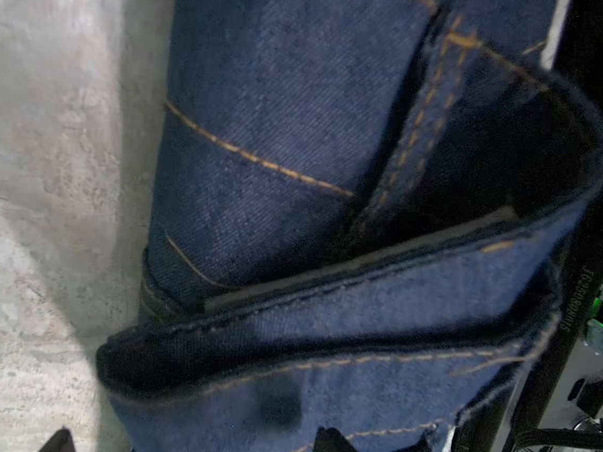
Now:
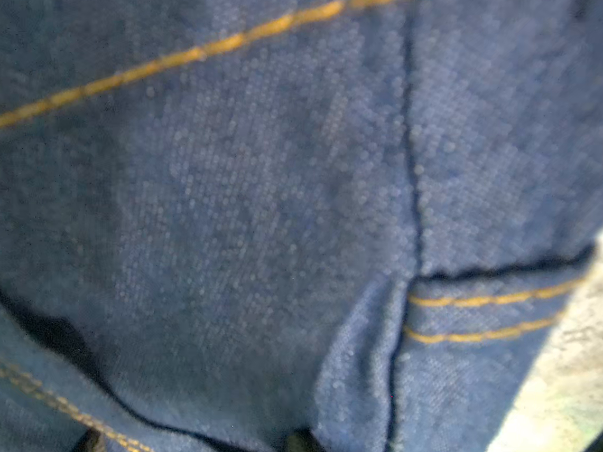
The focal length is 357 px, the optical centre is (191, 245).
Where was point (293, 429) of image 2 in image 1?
on the gripper
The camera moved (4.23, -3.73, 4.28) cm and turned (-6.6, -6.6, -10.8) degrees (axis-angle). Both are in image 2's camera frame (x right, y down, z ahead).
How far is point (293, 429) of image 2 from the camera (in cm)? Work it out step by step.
Match in image 1: it moves with the camera, so can't triangulate
Depth ≈ 8.6 cm
